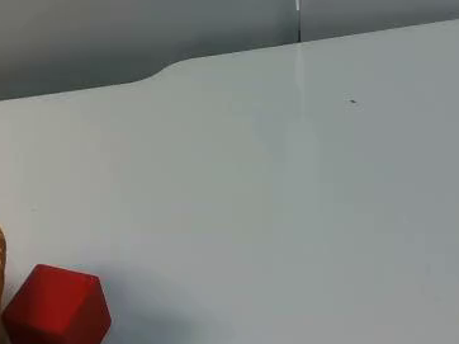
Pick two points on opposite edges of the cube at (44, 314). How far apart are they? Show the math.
Actual size ~ 7.3 cm
Opposite edges: (7, 303), (107, 333)
Size in the image = sqrt((107 - 7)**2 + (333 - 303)**2) = 104 px
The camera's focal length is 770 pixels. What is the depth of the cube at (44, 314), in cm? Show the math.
Distance = focal length * actual size / size in the image = 770 * 7.3 / 104 = 54.0 cm
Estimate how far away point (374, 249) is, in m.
0.562
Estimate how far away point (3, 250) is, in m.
0.532
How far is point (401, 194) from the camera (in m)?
0.602
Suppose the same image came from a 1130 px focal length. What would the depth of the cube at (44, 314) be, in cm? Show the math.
Distance = focal length * actual size / size in the image = 1130 * 7.3 / 104 = 79.3 cm
